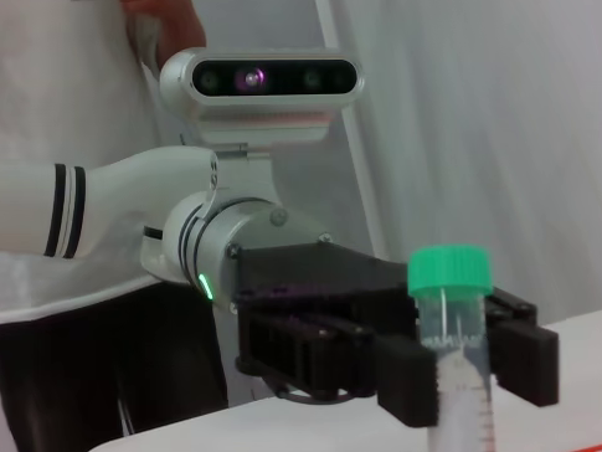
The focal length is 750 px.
deeper of the spot at (166, 175) and the person at (34, 65): person at (34, 65)
nearest to cam (the spot at (77, 108)|the spot at (584, 329)): spot at (584, 329)
camera-to-spot at (41, 267) distance (centimeters): 95.8
farther object (the spot at (575, 101) | the spot at (350, 155)): spot at (350, 155)
